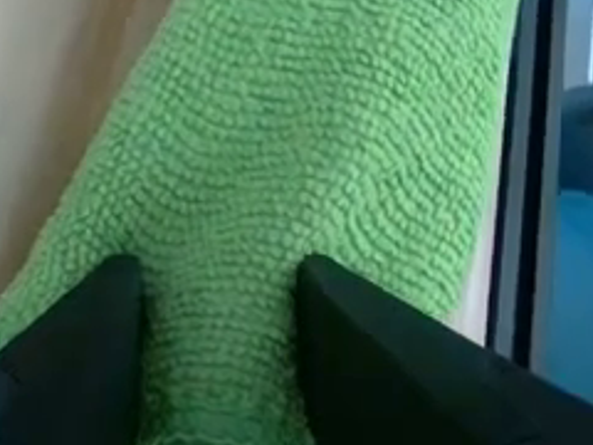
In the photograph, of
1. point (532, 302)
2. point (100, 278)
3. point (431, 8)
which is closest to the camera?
point (100, 278)

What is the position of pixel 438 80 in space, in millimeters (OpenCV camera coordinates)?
(20, -21, 122)

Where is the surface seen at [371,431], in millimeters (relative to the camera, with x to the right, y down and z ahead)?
(7, 20, 83)

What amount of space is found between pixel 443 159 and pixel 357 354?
4.4 centimetres

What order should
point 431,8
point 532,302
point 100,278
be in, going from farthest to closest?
1. point 532,302
2. point 431,8
3. point 100,278

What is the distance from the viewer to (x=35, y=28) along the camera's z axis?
0.346 ft

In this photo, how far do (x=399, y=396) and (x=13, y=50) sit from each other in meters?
0.07

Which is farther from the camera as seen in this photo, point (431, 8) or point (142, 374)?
point (431, 8)

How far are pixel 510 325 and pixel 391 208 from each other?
76 mm

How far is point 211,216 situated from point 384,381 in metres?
0.04

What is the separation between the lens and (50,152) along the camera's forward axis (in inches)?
4.17

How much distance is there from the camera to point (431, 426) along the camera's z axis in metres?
0.07

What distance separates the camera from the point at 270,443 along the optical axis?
98 mm

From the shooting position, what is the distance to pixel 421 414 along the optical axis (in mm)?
73

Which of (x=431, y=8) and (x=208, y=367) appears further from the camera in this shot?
(x=431, y=8)

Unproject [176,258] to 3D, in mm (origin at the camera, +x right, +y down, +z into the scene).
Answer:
(-16, 5, 104)

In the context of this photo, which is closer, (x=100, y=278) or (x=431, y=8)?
(x=100, y=278)

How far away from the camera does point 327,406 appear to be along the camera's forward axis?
0.10 m

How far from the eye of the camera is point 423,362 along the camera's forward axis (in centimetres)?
7.8

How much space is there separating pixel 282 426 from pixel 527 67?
0.13 metres

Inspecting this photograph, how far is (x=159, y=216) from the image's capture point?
106 mm

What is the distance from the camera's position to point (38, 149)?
0.343ft
